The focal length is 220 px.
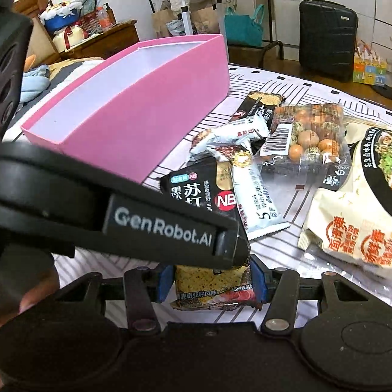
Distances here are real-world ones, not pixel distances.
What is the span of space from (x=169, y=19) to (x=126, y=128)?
1.656m

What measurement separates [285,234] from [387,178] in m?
0.103

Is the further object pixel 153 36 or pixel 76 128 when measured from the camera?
pixel 153 36

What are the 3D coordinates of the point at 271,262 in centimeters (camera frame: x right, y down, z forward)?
(6.3, 5.5, 17.6)

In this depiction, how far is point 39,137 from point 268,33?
5.231 feet

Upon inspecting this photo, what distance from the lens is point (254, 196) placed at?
0.634 feet

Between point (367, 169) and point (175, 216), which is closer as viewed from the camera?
point (175, 216)

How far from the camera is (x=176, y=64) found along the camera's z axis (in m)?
0.237

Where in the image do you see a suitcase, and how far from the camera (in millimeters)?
[328,36], 909 millimeters

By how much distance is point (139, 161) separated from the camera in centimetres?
25.4

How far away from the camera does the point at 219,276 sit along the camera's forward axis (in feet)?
0.408

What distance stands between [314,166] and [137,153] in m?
0.185

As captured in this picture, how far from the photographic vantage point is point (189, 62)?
0.253m

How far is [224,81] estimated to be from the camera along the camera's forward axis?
33.0 cm

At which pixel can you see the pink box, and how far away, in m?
(141,106), 0.224 m

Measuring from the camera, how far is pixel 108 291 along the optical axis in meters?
0.087

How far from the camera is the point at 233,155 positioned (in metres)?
0.209

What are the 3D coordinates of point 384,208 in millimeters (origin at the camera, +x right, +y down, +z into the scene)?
(130, 7, 115)

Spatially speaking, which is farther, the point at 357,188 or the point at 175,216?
the point at 357,188
